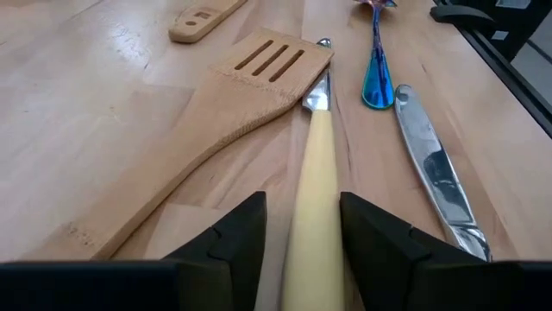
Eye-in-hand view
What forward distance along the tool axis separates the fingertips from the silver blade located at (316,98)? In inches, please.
I'd say 2.1 in.
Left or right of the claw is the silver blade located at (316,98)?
Going by the photo, right.
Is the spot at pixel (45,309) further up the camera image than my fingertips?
No.
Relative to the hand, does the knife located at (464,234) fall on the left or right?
Right, as far as I can tell.
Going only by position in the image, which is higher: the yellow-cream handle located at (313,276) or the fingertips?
In the image, the fingertips appear higher than the yellow-cream handle located at (313,276).
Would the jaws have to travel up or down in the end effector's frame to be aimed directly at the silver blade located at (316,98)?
Move the gripper up.
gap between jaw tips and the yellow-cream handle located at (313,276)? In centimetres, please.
Looks like 3.1 cm.
